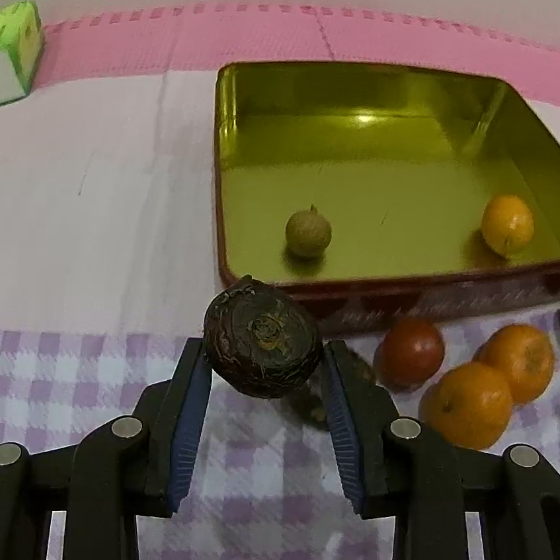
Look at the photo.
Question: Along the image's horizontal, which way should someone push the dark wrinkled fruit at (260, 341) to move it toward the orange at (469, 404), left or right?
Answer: Right.

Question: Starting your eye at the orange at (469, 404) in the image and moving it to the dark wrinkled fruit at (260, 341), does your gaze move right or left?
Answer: Left.

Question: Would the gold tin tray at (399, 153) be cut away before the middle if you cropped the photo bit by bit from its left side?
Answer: No.

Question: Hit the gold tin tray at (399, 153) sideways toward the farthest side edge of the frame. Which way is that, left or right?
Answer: Left.

